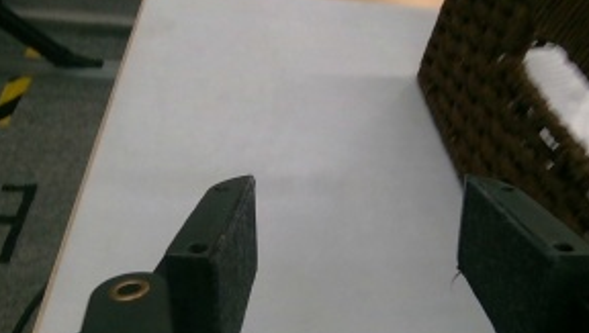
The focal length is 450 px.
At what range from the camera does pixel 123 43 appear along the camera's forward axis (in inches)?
53.61

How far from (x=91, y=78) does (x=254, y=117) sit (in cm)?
111.0

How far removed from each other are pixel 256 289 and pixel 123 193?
85mm

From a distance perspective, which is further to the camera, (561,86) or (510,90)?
(561,86)

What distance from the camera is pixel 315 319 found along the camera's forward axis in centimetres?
18.8

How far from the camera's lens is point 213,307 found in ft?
0.236

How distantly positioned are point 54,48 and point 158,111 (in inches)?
43.73

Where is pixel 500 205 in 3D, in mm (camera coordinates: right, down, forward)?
(40, 8, 85)

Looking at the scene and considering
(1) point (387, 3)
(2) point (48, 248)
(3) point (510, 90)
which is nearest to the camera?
(3) point (510, 90)

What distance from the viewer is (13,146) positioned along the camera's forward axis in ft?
3.412

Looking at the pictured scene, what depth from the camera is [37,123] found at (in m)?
1.097

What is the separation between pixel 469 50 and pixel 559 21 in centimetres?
6.9

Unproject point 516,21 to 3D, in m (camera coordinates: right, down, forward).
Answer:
(0.106, -0.069, 0.209)

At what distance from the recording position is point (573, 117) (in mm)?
257

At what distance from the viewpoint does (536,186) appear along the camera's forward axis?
190 millimetres

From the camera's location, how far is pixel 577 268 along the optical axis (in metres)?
0.067

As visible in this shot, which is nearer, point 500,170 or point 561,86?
point 500,170

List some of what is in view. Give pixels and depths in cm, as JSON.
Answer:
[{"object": "basket", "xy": [534, 9], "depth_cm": 19.6}]
